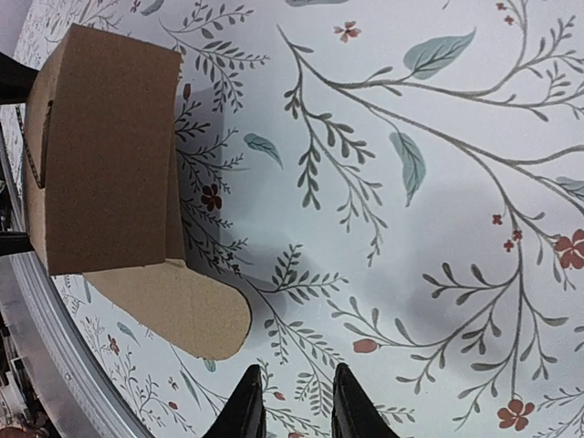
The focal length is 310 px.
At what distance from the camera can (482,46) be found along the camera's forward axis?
0.09 metres

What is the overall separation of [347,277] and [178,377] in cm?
14.7

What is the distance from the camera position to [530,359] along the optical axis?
91 mm

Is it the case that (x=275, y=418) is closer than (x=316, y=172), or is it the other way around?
(x=316, y=172)

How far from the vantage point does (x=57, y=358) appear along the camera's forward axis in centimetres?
32.3

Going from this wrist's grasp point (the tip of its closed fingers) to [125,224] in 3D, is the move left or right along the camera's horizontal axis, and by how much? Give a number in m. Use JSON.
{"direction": "left", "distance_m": 0.064}

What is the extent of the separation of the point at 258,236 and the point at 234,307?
3.7 centimetres

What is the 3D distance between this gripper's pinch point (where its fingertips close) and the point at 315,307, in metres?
0.04

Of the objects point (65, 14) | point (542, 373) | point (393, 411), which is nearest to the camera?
point (542, 373)

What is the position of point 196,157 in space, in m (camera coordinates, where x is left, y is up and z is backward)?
(0.051, 0.032, -0.157)

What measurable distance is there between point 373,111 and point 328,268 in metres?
0.07

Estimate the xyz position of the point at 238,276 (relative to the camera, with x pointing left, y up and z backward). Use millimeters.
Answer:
(27, -30, -151)

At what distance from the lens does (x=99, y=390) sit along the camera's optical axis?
267mm

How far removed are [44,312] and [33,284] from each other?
0.05 m

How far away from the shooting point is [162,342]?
0.621 feet

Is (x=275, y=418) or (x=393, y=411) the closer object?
(x=393, y=411)

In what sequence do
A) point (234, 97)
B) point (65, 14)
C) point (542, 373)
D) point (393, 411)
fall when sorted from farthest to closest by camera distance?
point (65, 14) > point (234, 97) > point (393, 411) > point (542, 373)

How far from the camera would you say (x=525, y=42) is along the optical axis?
82 mm

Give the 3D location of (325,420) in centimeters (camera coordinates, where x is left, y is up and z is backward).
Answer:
(-1.6, -10.4, -13.6)

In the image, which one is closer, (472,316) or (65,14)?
(472,316)

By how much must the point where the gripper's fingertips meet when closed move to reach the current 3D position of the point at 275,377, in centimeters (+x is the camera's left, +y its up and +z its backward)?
(1.1, -3.1, -5.5)

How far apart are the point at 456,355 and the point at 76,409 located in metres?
0.52

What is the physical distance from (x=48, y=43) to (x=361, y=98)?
42.7 cm

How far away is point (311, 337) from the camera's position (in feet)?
0.44

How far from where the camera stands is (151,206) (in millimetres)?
113

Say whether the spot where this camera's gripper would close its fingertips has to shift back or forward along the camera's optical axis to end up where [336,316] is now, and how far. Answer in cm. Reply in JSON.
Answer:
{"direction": "forward", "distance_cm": 3.6}

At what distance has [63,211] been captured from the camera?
8.6cm
